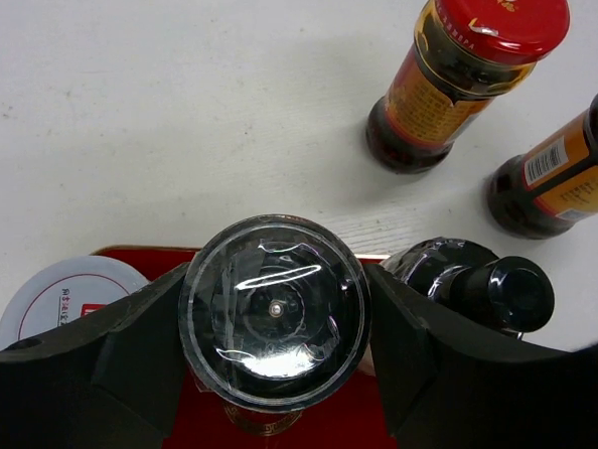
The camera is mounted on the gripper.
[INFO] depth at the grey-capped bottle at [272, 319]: 12.1 cm.
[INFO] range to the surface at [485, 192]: 31.0 cm.
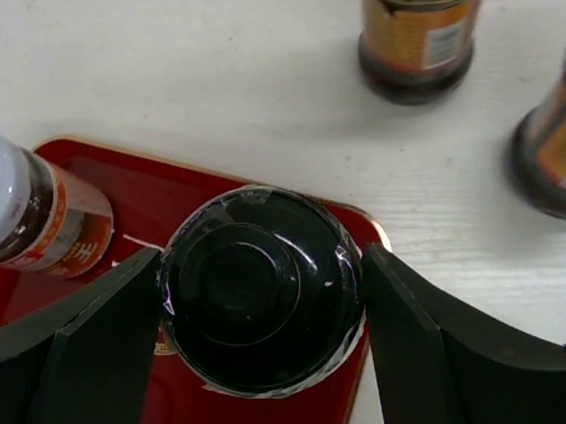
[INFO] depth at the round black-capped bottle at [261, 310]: 12.1 cm.
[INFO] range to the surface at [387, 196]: 29.0 cm.
